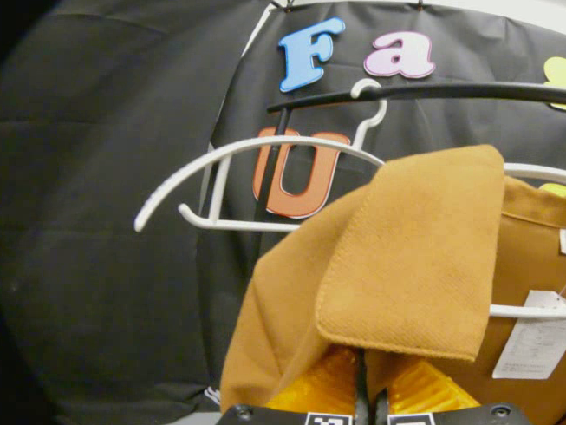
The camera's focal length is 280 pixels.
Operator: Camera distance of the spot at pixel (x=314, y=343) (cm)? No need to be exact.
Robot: approximately 10 cm
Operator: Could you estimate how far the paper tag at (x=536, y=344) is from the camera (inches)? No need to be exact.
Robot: approximately 4 in
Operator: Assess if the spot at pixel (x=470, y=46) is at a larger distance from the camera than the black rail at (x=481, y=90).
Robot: yes
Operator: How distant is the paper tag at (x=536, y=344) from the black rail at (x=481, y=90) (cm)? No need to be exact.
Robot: approximately 21 cm
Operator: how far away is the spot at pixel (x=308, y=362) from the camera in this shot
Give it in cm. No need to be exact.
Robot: approximately 10 cm
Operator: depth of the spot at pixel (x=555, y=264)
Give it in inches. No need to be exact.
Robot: approximately 4 in
